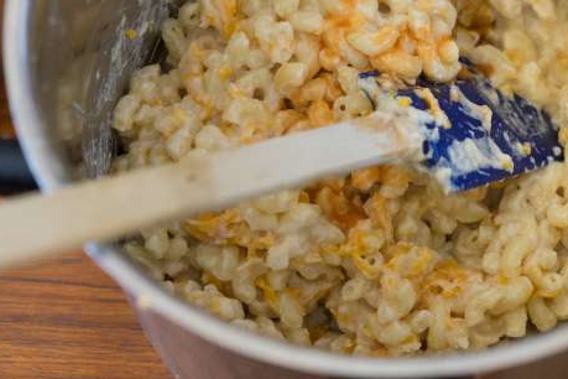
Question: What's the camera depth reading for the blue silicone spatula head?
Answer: 55.8 cm

